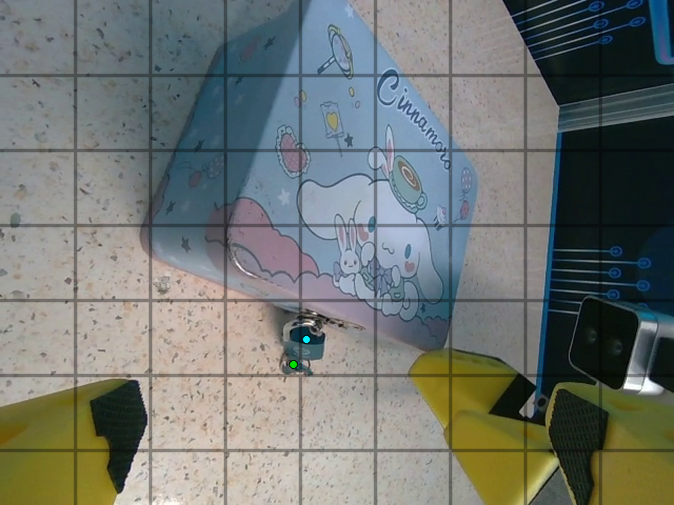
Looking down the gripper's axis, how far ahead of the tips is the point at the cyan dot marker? 12.1 cm
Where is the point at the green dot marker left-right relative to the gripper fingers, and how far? Left: 3.0 cm
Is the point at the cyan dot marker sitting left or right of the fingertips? Left
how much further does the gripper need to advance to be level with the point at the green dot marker 12.5 cm
